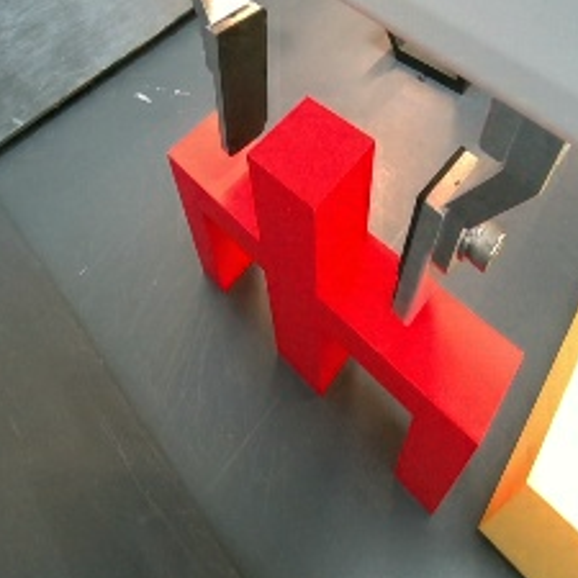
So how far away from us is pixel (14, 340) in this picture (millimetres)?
184
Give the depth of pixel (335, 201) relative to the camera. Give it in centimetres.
12.6
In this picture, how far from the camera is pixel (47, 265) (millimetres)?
250
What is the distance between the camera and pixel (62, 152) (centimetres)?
29.8
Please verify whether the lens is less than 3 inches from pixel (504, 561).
No.
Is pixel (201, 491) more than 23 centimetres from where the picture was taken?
No.
